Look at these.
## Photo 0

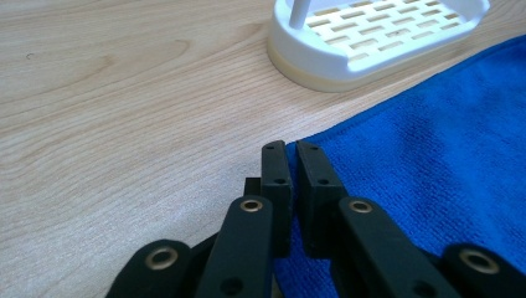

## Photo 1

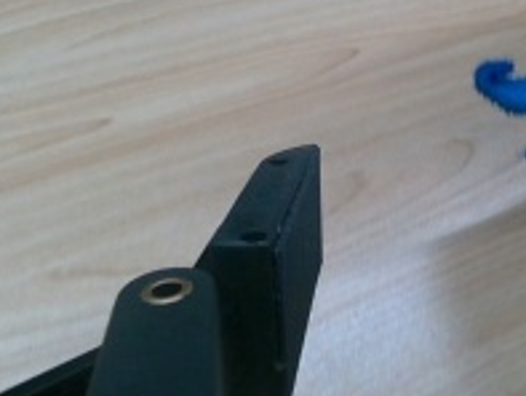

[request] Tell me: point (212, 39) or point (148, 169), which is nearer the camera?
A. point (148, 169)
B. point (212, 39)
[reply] A
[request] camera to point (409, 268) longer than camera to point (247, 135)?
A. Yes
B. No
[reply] B
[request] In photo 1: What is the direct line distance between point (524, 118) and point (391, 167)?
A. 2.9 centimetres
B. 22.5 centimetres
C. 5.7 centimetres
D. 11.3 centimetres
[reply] C
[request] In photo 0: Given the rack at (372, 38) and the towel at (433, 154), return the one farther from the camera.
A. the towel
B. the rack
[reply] B
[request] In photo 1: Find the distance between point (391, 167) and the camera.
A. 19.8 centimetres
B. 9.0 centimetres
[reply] A
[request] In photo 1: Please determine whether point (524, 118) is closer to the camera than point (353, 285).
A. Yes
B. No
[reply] B
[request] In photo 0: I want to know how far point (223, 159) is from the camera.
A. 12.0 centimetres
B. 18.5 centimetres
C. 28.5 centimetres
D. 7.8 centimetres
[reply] A
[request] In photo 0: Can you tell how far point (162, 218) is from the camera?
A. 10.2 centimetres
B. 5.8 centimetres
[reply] A
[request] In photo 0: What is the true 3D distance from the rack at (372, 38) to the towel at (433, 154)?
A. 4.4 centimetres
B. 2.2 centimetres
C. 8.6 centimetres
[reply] C
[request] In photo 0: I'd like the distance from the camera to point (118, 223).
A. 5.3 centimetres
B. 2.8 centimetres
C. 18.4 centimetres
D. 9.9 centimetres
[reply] D
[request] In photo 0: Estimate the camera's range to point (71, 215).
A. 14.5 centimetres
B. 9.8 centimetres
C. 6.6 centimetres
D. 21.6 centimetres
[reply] B
